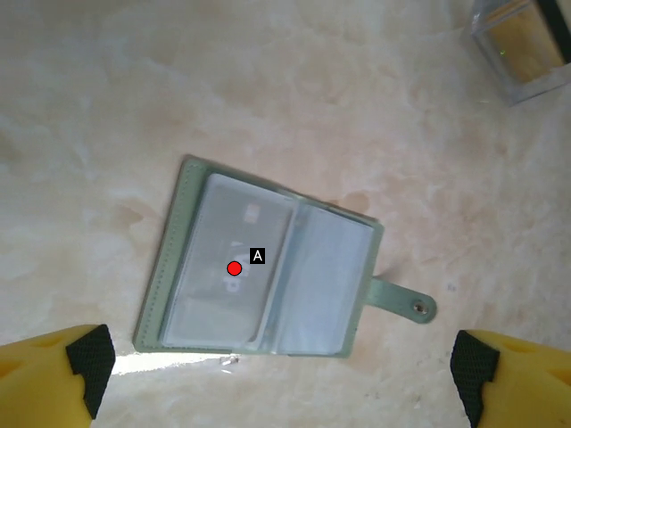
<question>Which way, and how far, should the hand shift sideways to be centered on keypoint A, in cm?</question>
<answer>2.7 cm to the left.</answer>
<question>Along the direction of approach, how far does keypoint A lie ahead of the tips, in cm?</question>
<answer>~9.7 cm.</answer>
